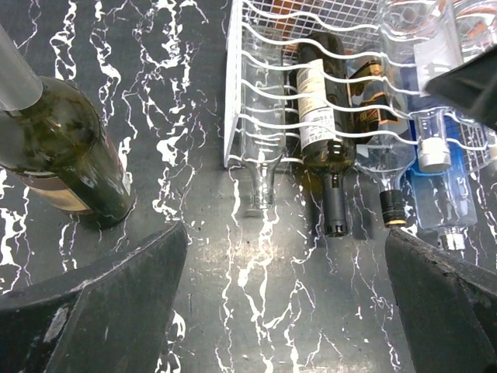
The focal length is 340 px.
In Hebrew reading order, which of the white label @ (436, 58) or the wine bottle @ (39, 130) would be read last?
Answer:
the wine bottle
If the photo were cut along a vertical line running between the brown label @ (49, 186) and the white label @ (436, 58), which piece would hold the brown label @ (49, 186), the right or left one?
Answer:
left
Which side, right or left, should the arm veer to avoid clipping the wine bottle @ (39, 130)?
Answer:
right
